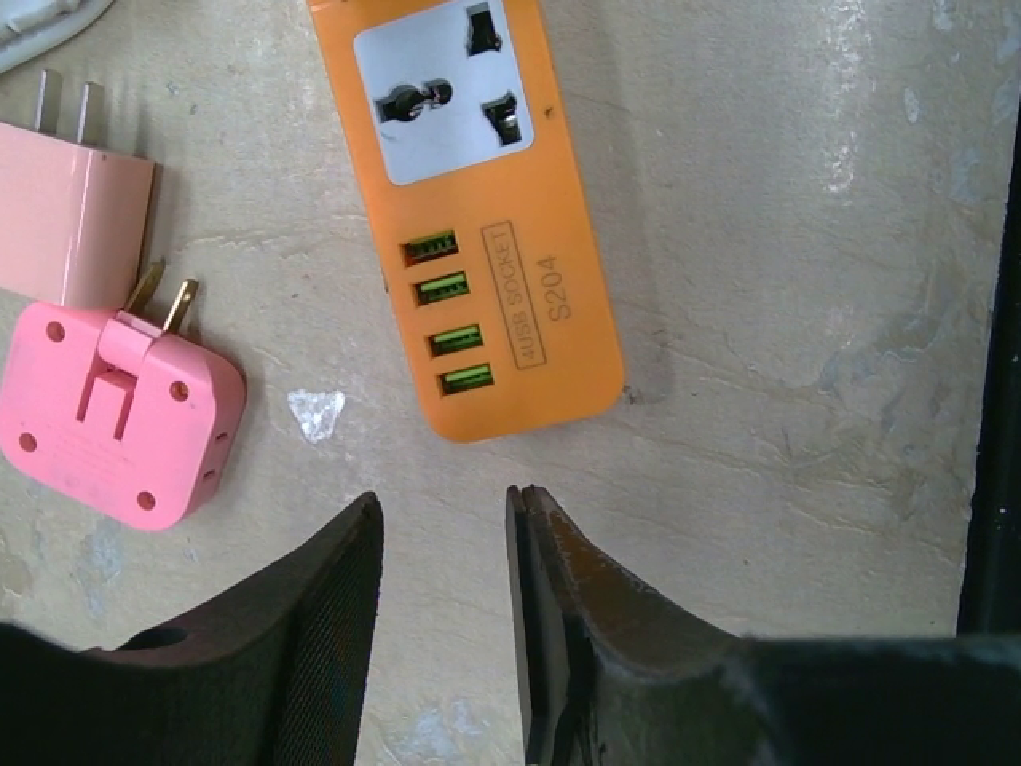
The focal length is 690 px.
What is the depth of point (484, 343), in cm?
15.8
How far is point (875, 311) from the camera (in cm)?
17.3
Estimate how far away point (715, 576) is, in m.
0.193
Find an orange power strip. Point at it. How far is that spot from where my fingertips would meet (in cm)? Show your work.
Where the fingertips would meet: at (455, 501), depth ~ 14.8 cm
Orange power strip: at (482, 206), depth ~ 15.2 cm
Ahead = object depth - fingertip depth = 15.2 - 14.8 = 0.4 cm
Right of the fingertips ~ 0.6 cm
Down from the fingertips ~ -6.5 cm
Straight-line distance = sqrt(ahead**2 + right**2 + down**2) = sqrt(0.4**2 + 0.6**2 + (-6.5)**2) = 6.5 cm
